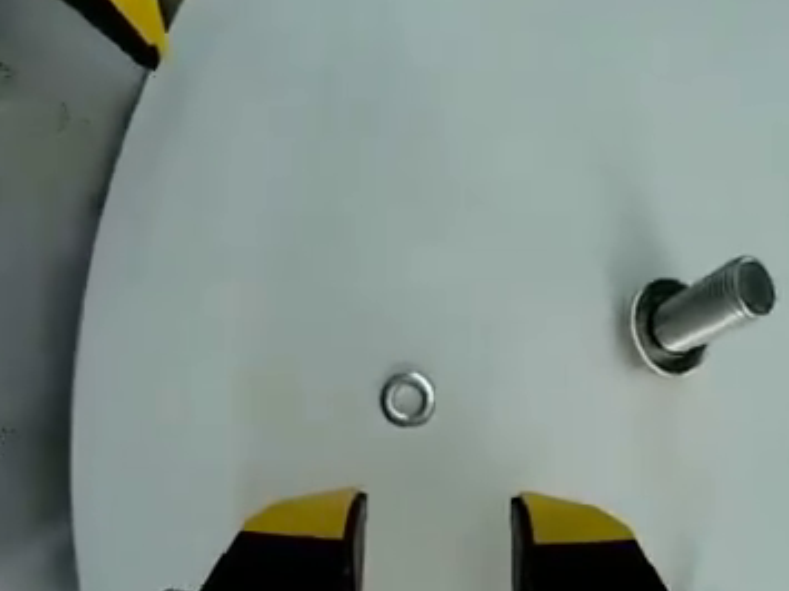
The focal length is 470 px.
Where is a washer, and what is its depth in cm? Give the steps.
Pixel: (410, 401)
Opposite edges: (407, 372), (407, 427)
Span in the image = 427 - 372 = 55 px
Actual span: about 1.9 cm
Depth = focal length * actual span / span in the image = 470 * 1.9 / 55 = 16.2 cm
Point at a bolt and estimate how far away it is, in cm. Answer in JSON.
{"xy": [705, 312], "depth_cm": 12.0}
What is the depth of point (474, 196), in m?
0.182
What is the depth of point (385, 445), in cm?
15.5
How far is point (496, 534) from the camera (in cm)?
14.5
